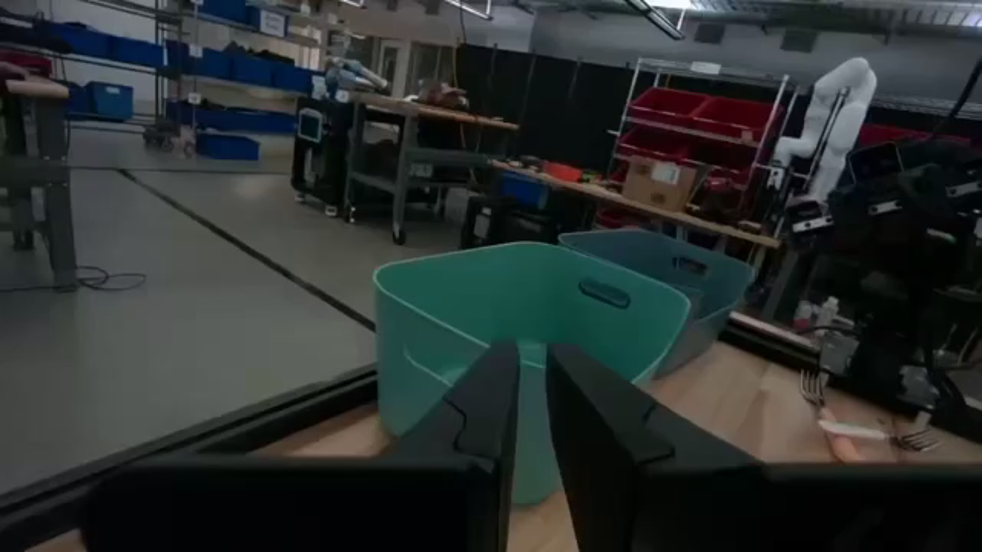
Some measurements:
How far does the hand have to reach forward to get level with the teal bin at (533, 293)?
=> 16.4 inches
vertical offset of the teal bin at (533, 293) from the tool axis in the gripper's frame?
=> down 5.7 inches
